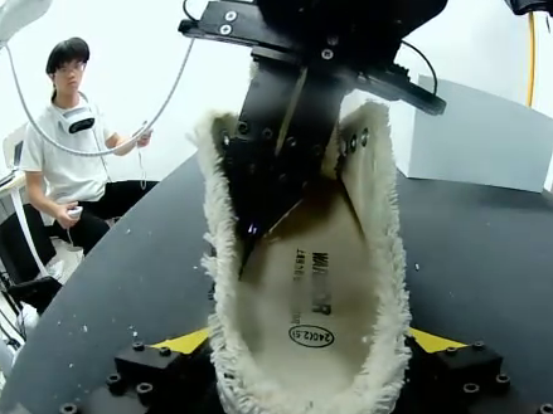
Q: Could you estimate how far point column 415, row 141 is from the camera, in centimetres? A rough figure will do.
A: roughly 30 centimetres
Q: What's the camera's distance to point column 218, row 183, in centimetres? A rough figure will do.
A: roughly 11 centimetres
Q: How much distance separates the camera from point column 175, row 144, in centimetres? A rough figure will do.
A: roughly 153 centimetres
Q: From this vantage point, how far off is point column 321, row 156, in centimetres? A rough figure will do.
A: roughly 13 centimetres
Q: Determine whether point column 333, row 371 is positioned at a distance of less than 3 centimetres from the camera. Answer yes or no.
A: no
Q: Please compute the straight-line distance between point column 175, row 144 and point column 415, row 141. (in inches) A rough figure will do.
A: roughly 59 inches
